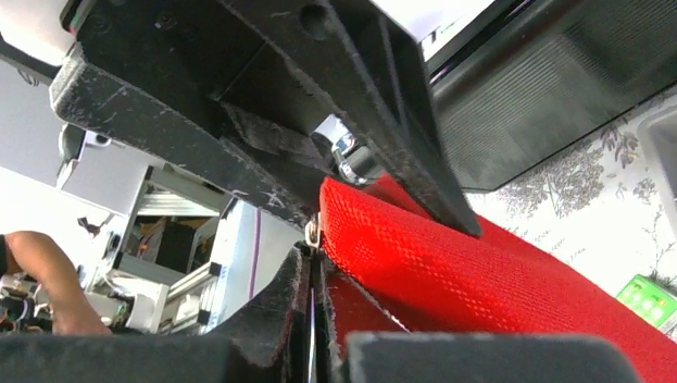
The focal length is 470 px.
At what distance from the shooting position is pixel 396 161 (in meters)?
0.139

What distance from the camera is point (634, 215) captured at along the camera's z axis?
37.7cm

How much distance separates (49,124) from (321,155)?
2852mm

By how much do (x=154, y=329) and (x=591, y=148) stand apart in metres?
1.042

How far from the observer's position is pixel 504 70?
257mm

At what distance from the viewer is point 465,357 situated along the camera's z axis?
0.033m

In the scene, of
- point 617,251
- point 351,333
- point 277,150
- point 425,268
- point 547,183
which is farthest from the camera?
point 547,183

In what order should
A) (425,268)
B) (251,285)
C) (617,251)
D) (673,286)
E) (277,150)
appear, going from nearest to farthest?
(425,268)
(277,150)
(673,286)
(617,251)
(251,285)

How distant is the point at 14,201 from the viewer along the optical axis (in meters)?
2.669

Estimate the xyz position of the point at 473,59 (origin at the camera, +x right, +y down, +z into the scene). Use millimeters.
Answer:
(72, -71, 255)

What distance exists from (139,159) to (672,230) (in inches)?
98.28

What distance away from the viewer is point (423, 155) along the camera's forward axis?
0.483 feet

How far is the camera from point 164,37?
0.136 m

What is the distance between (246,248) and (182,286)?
253 mm

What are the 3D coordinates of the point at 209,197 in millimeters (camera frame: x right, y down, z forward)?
(-743, 33, 2662)

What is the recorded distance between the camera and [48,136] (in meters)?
2.511

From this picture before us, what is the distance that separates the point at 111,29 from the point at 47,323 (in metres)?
0.817

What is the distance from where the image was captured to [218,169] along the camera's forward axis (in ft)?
0.485

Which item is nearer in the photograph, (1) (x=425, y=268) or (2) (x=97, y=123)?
(1) (x=425, y=268)

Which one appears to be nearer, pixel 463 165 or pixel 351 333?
pixel 351 333

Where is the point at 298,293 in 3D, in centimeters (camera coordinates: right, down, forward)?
(-0.9, 2.1, 9.8)

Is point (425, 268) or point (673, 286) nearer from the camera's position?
point (425, 268)

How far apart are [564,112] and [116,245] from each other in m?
2.312
